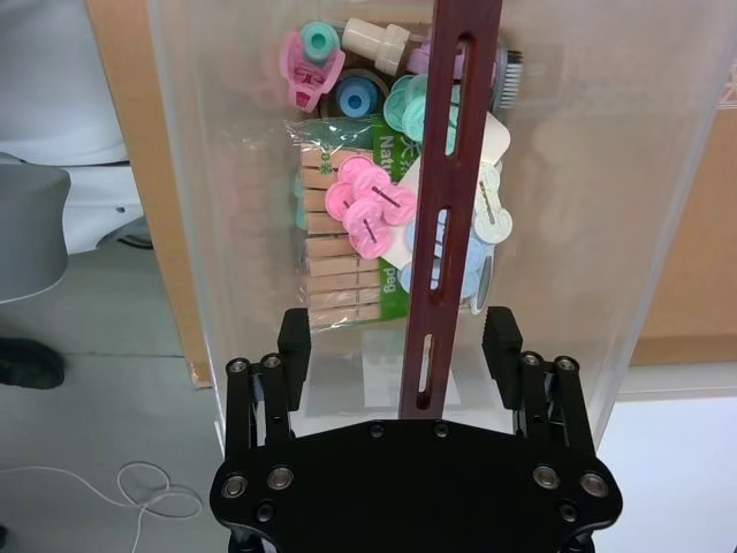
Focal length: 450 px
Question: Could you figure out which of the handle located at (455,173) and the surface at (151,216) is farther away? Reply in plain English.
Answer: Depth comparison of the handle located at (455,173) and the surface at (151,216): the farther is the surface at (151,216).

Question: Could you estimate how far the surface at (479,527) is from the camera? Reply in plain English.
Answer: The depth of the surface at (479,527) is 3.9 inches.

Question: i need the depth for the surface at (525,463)
Reply in plain English.
Answer: The photo places the surface at (525,463) at a depth of 4.4 inches.

